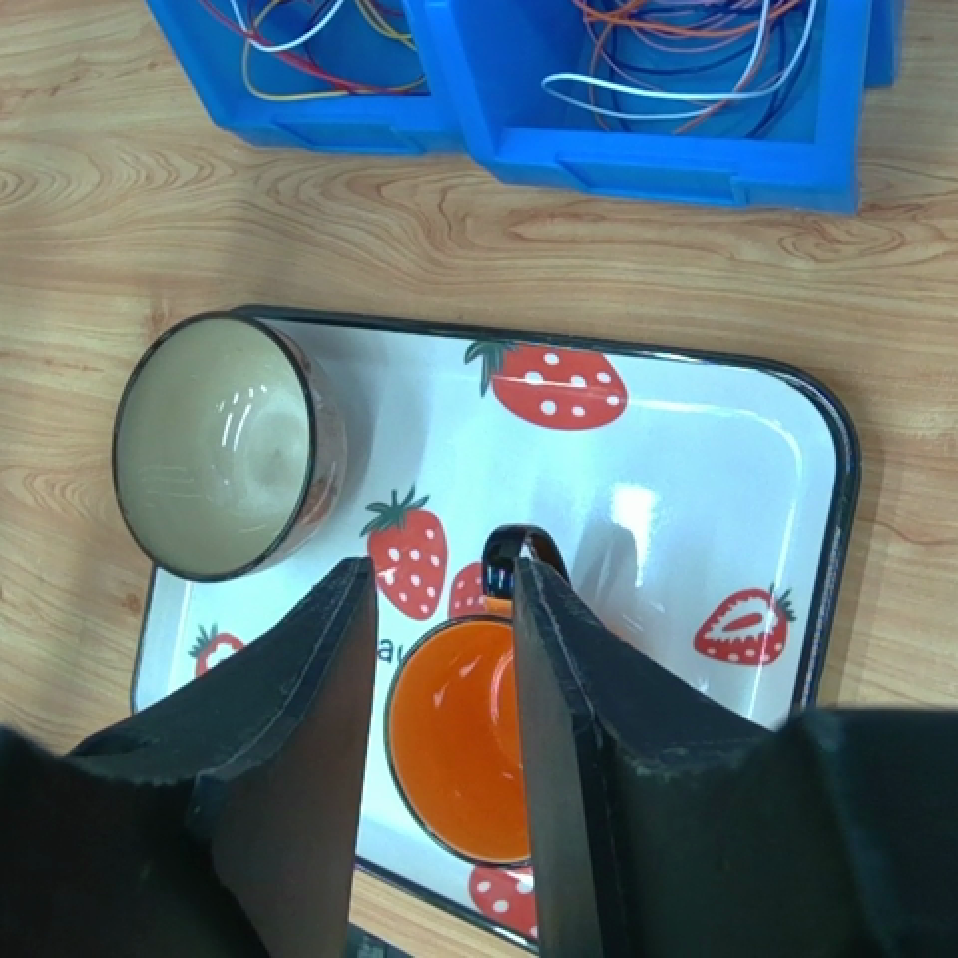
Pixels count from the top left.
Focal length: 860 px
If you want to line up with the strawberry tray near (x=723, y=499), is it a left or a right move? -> right
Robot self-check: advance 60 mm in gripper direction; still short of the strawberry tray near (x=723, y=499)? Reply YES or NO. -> YES
